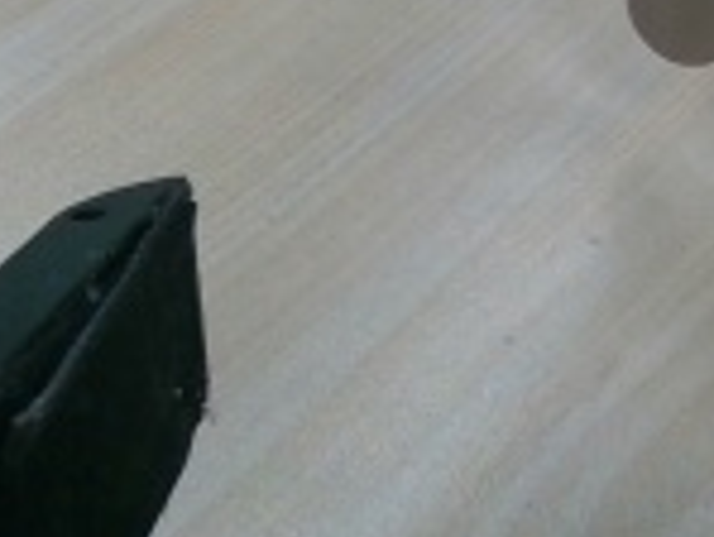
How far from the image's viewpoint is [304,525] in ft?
0.481

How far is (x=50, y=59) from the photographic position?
201mm

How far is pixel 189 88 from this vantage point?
19.2 cm

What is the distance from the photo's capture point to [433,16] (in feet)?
0.629

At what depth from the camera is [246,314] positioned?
165 mm

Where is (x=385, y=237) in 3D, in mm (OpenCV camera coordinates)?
(5, -5, 168)

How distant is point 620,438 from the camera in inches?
5.70

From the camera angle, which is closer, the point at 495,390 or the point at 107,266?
the point at 107,266

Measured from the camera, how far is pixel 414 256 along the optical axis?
6.53 inches

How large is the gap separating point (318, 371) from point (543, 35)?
7.5 cm

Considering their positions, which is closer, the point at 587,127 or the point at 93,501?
the point at 93,501

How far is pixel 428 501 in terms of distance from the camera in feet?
0.477

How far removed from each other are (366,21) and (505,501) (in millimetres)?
94

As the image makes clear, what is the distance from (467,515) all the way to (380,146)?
0.213ft

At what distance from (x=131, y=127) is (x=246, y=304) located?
4.4 cm

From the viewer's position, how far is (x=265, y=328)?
0.163m

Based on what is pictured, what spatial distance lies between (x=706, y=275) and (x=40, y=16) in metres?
0.135

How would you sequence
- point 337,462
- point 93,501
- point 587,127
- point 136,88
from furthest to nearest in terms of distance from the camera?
point 136,88, point 587,127, point 337,462, point 93,501

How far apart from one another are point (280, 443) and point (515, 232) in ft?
0.157

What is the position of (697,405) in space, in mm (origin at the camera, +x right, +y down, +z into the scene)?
(48, 19, 145)

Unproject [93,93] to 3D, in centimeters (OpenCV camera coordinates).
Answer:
(-4.7, -3.2, 19.4)

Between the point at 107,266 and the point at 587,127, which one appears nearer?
the point at 107,266

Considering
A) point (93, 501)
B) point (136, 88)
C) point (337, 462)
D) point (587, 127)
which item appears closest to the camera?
point (93, 501)
